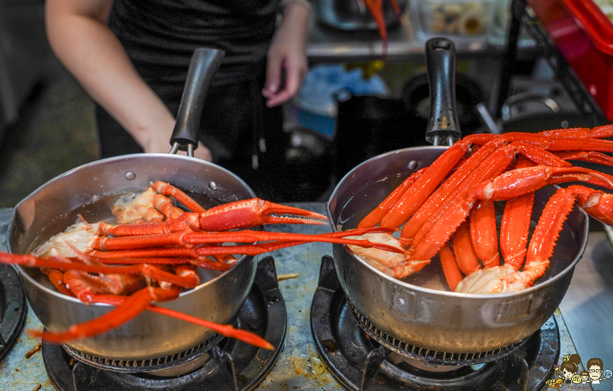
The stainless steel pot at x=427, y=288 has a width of 21 cm.
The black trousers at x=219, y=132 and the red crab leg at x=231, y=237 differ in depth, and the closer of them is the red crab leg.
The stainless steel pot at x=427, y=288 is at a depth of 60 cm.
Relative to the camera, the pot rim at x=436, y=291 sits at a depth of 55 cm.
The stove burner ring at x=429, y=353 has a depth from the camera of 62 cm.
